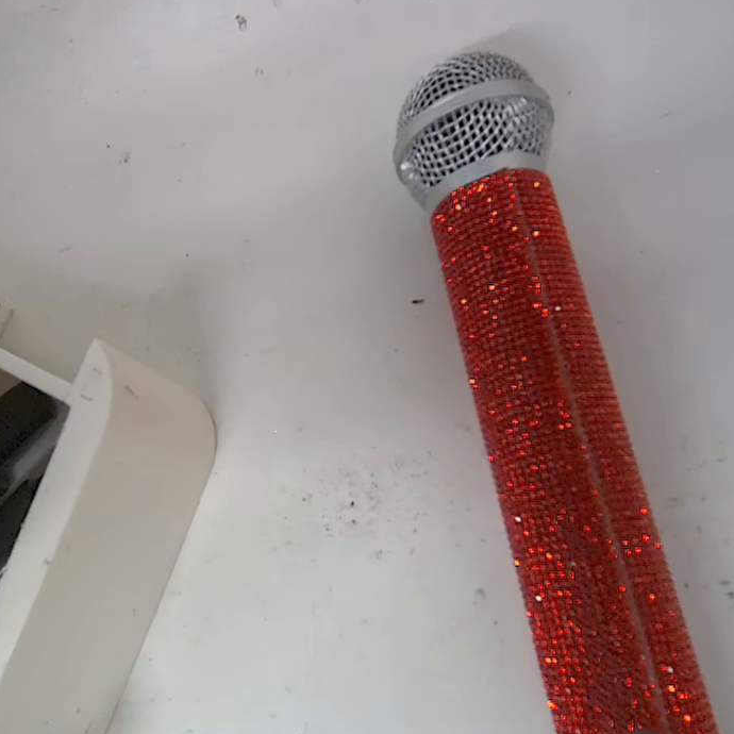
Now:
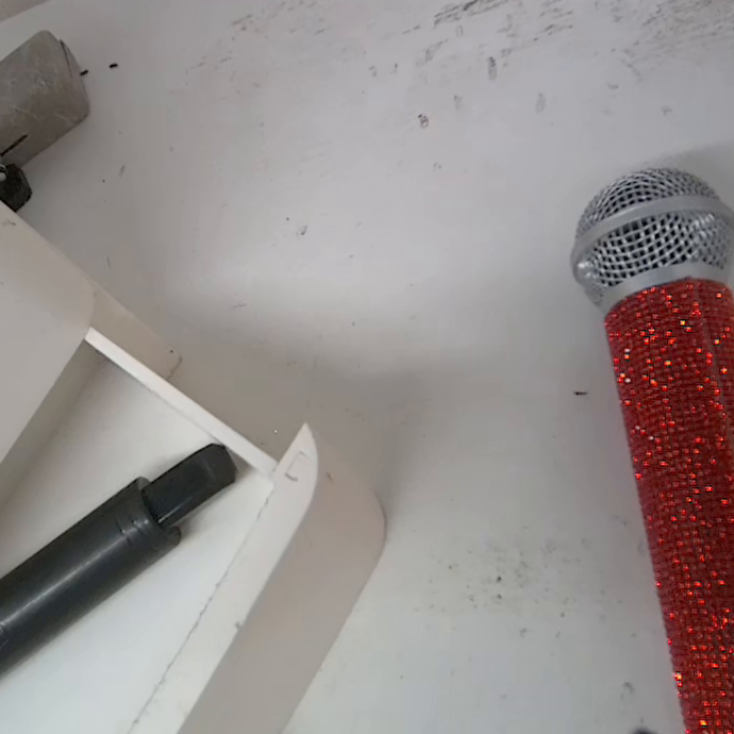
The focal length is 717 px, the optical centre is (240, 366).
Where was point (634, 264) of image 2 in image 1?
[452, 160]
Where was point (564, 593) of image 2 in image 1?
[415, 508]
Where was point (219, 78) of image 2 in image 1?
out of view
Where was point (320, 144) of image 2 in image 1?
[136, 58]
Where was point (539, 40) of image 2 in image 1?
out of view
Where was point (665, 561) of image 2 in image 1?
[502, 466]
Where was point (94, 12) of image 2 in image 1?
out of view
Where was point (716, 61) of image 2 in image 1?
out of view
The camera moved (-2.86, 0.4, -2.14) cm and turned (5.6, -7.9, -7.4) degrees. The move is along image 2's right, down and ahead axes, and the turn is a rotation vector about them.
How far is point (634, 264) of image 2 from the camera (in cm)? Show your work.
Same point in image 1: (452, 160)
Lens distortion: small, but non-square pixels can throw off triangulation
Depth by eye: about 24.0 cm
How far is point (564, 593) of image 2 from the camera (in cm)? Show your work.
Same point in image 1: (415, 508)
Lens distortion: small, but non-square pixels can throw off triangulation
Depth by eye: about 24.9 cm
